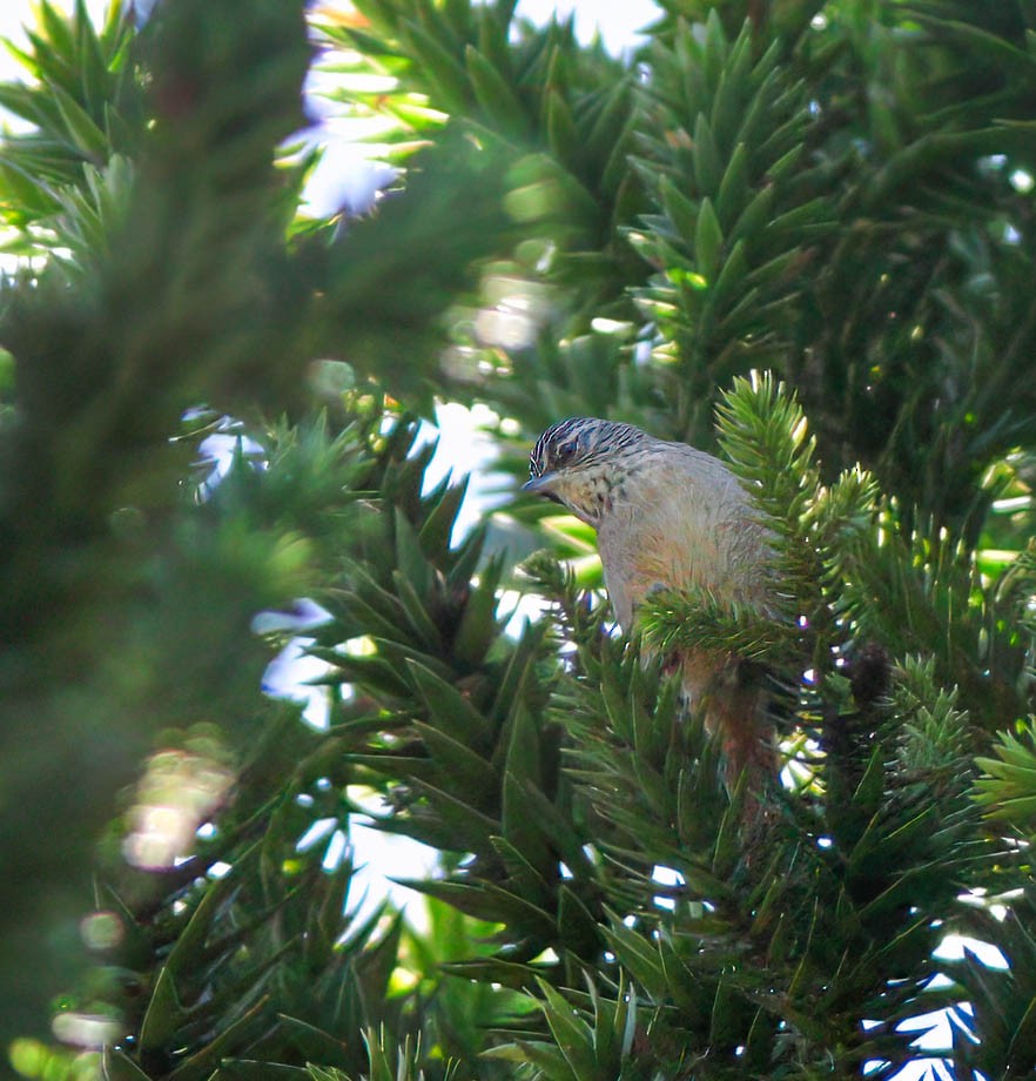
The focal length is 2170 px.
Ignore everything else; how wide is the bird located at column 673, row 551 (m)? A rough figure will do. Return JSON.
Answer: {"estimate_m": 0.04}
